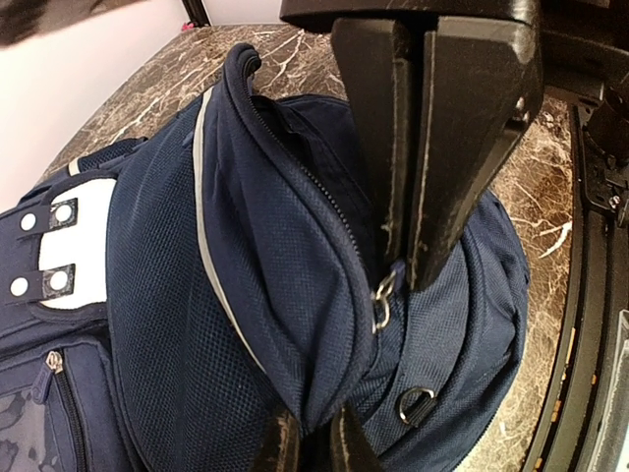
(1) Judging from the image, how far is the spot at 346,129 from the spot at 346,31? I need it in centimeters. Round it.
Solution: 7cm
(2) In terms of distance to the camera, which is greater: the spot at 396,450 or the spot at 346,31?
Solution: the spot at 396,450
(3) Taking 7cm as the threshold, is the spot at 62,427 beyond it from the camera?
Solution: yes
